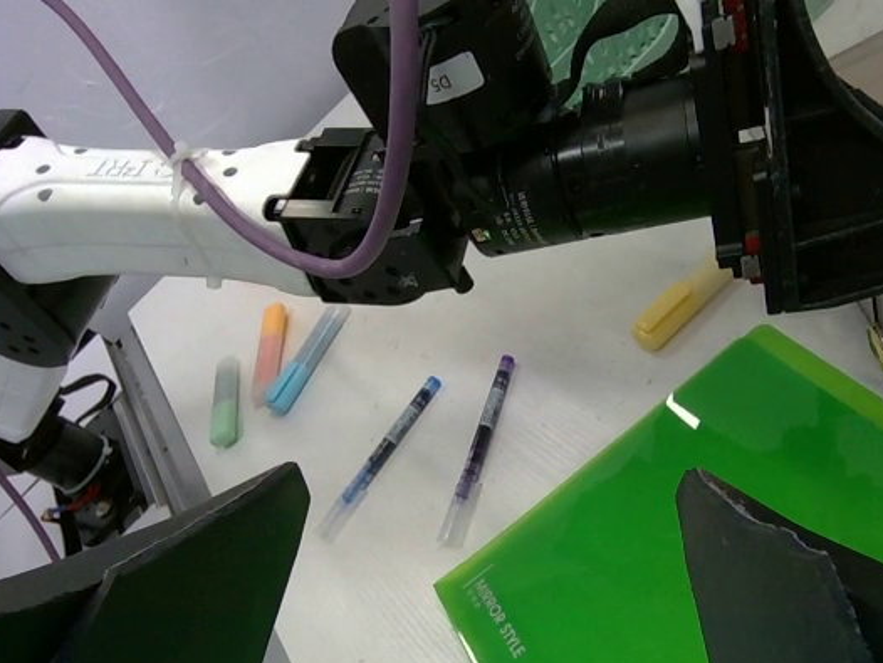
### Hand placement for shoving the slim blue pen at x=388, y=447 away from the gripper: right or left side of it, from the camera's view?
Right.

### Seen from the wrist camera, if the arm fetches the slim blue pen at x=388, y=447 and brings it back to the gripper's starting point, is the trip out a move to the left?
Yes.

